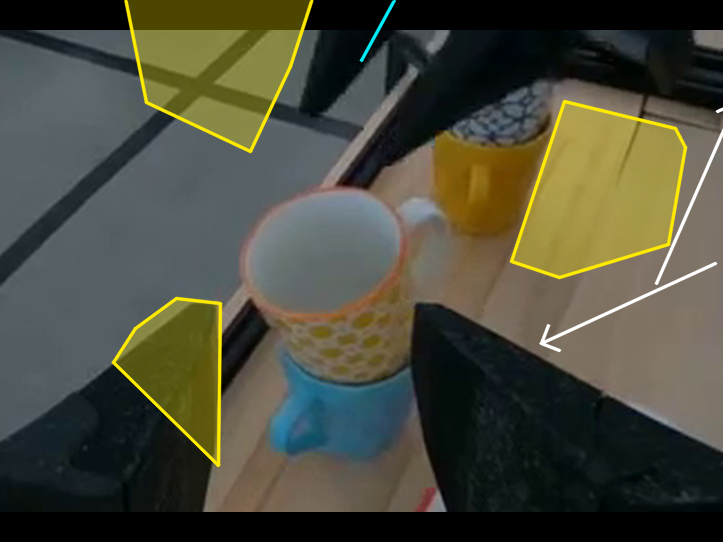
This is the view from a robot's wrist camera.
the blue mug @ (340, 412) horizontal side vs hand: Right
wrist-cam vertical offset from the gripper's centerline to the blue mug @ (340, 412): 194 mm down
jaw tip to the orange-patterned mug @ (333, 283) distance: 253 mm
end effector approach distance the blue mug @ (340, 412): 259 mm
